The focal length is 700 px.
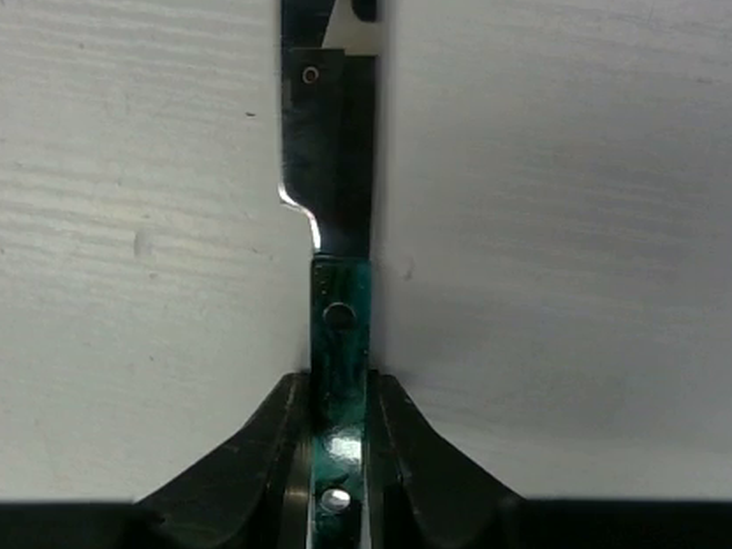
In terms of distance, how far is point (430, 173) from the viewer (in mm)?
128

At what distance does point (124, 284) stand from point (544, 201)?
3.32 inches

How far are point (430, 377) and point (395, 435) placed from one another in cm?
4.4

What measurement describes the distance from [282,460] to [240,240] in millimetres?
54

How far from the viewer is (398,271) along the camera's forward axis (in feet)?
0.447

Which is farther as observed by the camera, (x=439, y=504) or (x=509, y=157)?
(x=509, y=157)

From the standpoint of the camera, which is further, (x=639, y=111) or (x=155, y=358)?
(x=155, y=358)

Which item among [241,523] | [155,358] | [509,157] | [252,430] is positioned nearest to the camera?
[241,523]

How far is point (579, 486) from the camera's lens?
15.6 centimetres

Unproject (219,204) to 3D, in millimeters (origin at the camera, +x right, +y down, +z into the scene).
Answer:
(-28, -13, 132)

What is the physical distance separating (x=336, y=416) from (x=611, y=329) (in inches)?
2.30

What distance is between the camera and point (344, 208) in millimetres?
131

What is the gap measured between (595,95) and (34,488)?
0.152m

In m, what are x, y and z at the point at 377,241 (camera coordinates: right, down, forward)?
(0.002, -0.006, 0.134)

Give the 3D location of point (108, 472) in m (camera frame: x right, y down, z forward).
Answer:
(-0.061, 0.047, 0.161)

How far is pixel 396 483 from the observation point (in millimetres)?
85

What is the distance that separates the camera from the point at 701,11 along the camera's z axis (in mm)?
115

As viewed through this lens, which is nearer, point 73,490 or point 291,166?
point 291,166

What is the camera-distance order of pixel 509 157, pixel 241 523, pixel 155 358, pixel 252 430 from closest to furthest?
pixel 241 523 < pixel 252 430 < pixel 509 157 < pixel 155 358

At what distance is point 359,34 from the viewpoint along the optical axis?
118 millimetres

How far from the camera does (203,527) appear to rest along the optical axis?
67mm

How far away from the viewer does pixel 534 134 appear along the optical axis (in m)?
0.124
